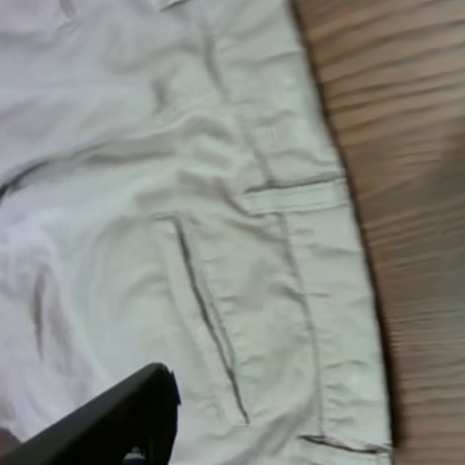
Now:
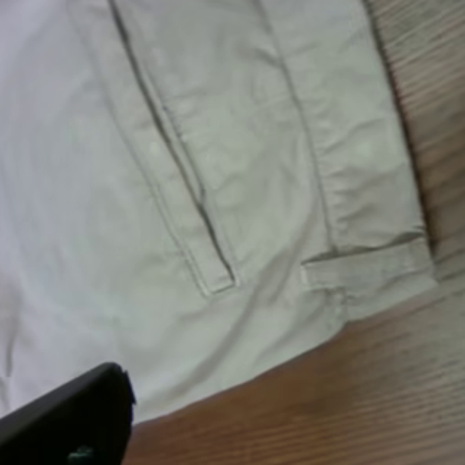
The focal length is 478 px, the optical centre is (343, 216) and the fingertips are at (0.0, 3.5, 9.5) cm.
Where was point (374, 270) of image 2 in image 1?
[349, 464]
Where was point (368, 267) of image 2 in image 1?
[345, 460]
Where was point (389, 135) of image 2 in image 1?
[374, 377]
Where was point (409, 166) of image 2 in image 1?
[386, 401]
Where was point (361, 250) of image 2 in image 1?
[342, 446]
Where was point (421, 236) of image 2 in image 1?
[386, 452]
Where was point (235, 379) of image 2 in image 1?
out of view
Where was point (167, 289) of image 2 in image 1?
[197, 417]
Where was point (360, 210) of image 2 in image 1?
[345, 418]
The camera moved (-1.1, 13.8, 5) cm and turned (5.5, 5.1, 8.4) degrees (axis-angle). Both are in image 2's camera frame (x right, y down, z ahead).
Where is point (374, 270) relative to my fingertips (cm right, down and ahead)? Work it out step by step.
In image 1: (349, 464)
Lens distortion: small
With the camera's turn undone = (349, 464) rotated by (-5.5, -5.1, -8.4) degrees = (347, 525)
Shift in y = 525 - 270 = 255 px
Pixels from centre = 525 - 216 = 309 px
Depth = (focal length * move down - pixels from centre * move ahead) / shift = (478 * 13.8 - 309 * 5) / 255 = (6596.4 - 1545) / 255 = 5051.4 / 255 = 19.8 cm
Right of the camera = (x - centre x) * depth / focal length = (374 - 343) * 19.8 / 478 = 1.3 cm
Down from the camera = (y - centre y) * depth / focal length = (270 - 216) * 19.8 / 478 = 2.2 cm
Offset = (right, down, depth) - fingertips = (1.3, 2.2, 19.8) - (0.0, 3.5, 9.5) = (1.3, -1.3, 10.3) cm
Is that point where the fingertips would close? no
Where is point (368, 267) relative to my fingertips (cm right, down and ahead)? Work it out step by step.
In image 1: (345, 460)
Lens distortion: small
With the camera's turn undone = (345, 460) rotated by (-5.5, -5.1, -8.4) degrees = (343, 521)
Shift in y = 521 - 267 = 254 px
Pixels from centre = 521 - 216 = 305 px
Depth = (focal length * move down - pixels from centre * move ahead) / shift = (478 * 13.8 - 305 * 5) / 254 = (6596.4 - 1525) / 254 = 5071.4 / 254 = 20.0 cm
Right of the camera = (x - centre x) * depth / focal length = (368 - 343) * 20.0 / 478 = 1.0 cm
Down from the camera = (y - centre y) * depth / focal length = (267 - 216) * 20.0 / 478 = 2.1 cm
Offset = (right, down, depth) - fingertips = (1.0, 2.1, 20.0) - (0.0, 3.5, 9.5) = (1.0, -1.4, 10.5) cm
Is that point where the fingertips would close? no
